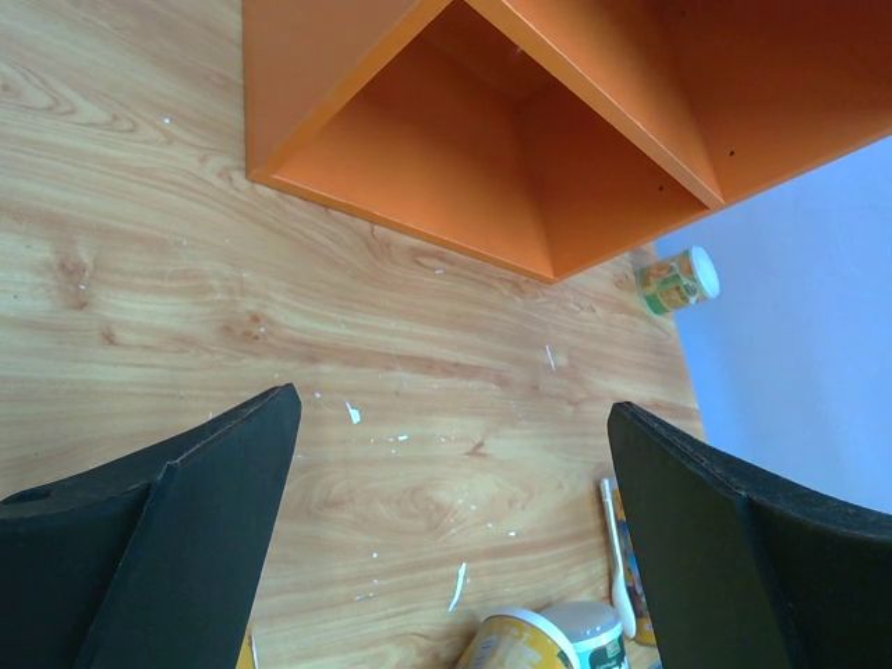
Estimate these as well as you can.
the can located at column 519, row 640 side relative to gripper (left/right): right
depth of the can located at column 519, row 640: 12.6 inches
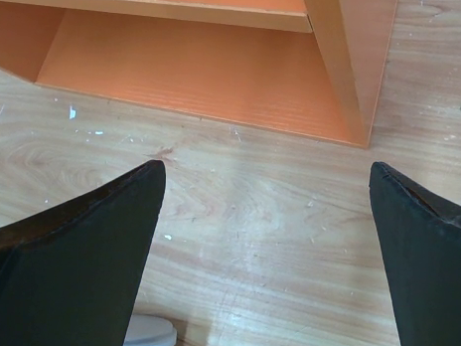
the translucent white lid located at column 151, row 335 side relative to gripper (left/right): left
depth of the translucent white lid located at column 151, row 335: 10.0 inches
